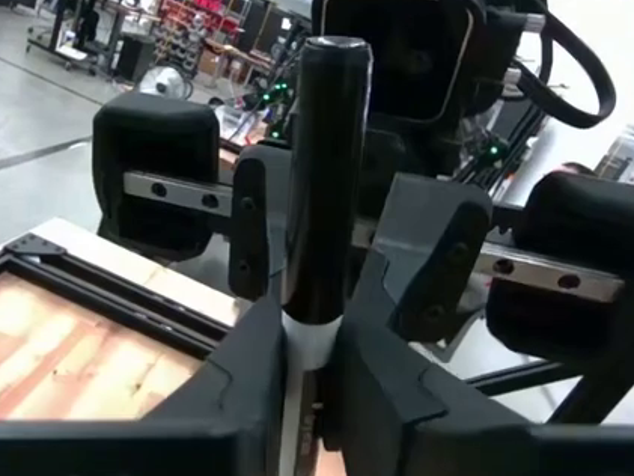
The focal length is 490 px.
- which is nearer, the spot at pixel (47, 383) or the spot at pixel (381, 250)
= spot at pixel (381, 250)
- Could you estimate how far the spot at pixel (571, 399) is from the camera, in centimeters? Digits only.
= 61.3
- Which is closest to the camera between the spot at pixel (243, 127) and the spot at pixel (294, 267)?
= spot at pixel (294, 267)
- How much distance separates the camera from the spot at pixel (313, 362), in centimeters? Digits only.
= 9.0
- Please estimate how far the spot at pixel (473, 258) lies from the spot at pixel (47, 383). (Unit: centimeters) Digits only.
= 47.7
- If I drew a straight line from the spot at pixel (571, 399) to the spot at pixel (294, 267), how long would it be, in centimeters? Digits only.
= 64.0
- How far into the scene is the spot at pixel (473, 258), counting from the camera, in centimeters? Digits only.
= 14.9
